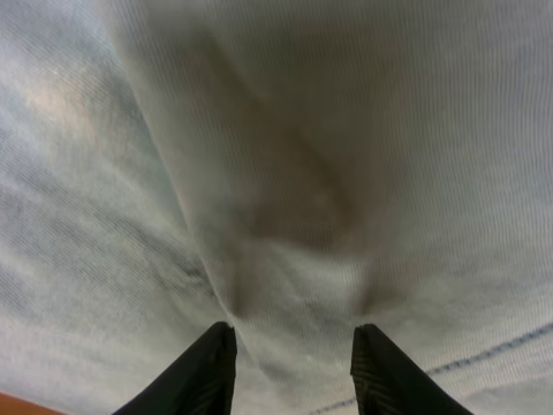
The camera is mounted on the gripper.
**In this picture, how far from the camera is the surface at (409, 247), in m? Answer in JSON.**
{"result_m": 0.099}

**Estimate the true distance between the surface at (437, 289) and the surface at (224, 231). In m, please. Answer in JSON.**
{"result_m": 0.062}

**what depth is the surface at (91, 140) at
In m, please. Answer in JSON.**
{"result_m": 0.100}

